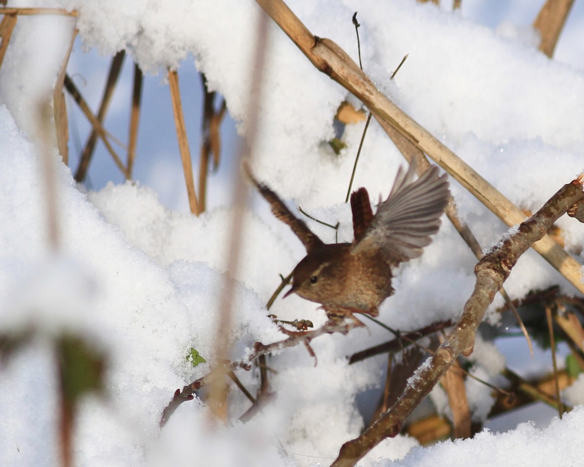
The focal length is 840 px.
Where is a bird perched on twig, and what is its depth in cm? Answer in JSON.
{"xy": [371, 244], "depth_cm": 44.8}
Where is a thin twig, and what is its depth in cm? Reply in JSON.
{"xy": [183, 141], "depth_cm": 57.4}
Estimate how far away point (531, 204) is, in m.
0.533
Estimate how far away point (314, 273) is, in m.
0.444
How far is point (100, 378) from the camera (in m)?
0.371
